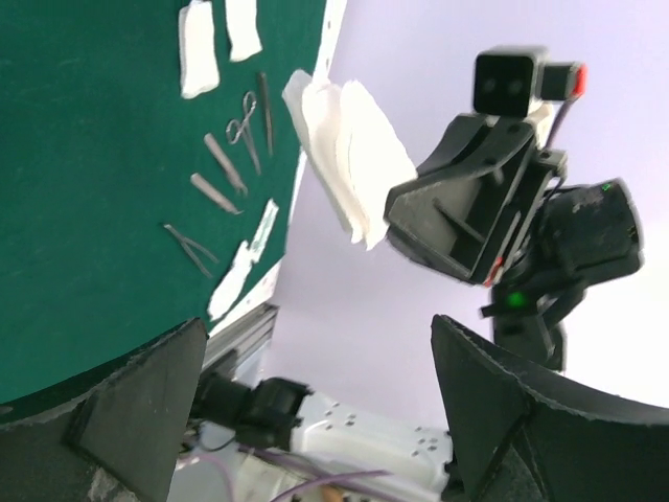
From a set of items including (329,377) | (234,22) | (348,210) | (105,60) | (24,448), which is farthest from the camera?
(329,377)

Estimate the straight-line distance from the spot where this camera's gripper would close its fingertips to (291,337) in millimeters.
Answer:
724

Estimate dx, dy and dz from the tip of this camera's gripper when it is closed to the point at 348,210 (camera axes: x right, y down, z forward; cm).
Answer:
(1.1, -4.3, 3.0)

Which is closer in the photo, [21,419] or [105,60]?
[21,419]

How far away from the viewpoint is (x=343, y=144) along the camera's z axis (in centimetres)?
16.5

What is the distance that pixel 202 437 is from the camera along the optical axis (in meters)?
0.532

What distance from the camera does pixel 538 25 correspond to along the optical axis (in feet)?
2.281

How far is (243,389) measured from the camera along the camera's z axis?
21.69 inches

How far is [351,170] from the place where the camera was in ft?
0.553

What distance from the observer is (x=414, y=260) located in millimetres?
247

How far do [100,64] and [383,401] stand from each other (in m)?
0.755

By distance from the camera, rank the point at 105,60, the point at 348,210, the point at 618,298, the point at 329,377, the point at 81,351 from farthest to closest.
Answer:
the point at 329,377
the point at 618,298
the point at 81,351
the point at 105,60
the point at 348,210

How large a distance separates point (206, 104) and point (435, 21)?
0.534 metres

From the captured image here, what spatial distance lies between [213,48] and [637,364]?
84.0cm

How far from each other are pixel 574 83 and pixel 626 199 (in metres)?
0.088

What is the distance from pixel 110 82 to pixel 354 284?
60.1cm

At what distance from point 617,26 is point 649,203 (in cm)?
30.2

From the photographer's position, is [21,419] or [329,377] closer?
[21,419]

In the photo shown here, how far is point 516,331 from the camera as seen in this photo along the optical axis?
12.99 inches

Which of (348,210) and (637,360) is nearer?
(348,210)

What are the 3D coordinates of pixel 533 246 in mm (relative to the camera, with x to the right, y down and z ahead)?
(148, -6, 312)

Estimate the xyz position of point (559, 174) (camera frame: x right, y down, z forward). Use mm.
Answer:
(133, -49, 246)

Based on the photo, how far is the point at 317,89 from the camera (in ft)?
0.531

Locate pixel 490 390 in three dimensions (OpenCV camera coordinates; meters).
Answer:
(0.034, 0.031, 0.093)

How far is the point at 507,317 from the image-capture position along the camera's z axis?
32.6 cm

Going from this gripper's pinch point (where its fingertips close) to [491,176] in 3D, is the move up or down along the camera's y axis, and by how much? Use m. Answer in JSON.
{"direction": "up", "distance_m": 0.069}

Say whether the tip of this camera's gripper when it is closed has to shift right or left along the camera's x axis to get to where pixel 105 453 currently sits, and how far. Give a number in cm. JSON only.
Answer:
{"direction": "left", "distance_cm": 4.0}
